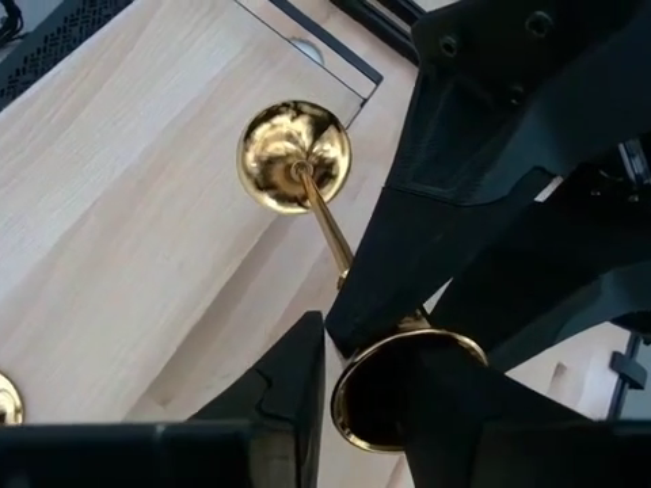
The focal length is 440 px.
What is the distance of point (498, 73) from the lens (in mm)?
99

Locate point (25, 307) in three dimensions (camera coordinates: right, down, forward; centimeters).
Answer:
(-18.9, 4.0, 26.6)

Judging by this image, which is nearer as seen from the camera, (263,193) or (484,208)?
(484,208)

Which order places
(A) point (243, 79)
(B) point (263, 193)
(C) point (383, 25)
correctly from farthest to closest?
(C) point (383, 25) > (A) point (243, 79) > (B) point (263, 193)

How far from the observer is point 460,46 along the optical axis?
103 mm

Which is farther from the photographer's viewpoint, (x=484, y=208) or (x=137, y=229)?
(x=137, y=229)

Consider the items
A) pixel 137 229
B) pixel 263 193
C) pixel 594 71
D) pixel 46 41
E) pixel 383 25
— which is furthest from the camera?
pixel 46 41

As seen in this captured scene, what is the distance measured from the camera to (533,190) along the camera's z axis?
85 mm

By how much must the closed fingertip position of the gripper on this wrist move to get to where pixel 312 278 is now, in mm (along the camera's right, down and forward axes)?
(-21, 19, 382)

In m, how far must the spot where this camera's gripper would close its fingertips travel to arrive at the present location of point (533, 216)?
0.059

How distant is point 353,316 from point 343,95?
0.332 m

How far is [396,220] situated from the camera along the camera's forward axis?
94 mm

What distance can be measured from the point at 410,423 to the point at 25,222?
0.292 meters

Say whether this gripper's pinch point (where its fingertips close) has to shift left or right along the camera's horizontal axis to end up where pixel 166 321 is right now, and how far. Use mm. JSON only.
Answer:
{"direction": "left", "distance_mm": 114}

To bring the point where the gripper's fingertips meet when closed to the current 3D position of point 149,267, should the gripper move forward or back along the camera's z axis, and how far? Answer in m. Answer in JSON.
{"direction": "forward", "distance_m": 0.188}

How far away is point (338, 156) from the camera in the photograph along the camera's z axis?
0.165 metres

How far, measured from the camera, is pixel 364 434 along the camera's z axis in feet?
0.297

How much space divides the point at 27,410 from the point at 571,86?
0.309m

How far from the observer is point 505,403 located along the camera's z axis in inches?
2.46

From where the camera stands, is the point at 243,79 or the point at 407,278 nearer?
the point at 407,278

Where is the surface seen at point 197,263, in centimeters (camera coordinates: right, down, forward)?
(-9.1, 1.4, 30.9)

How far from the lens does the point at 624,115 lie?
7.9 cm

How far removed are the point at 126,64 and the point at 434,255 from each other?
1.088 ft

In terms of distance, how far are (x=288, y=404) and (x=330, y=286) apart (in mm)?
434

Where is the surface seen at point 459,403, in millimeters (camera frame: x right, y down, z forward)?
(19, 23, 64)

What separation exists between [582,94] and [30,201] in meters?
0.317

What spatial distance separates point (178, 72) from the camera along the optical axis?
343 millimetres
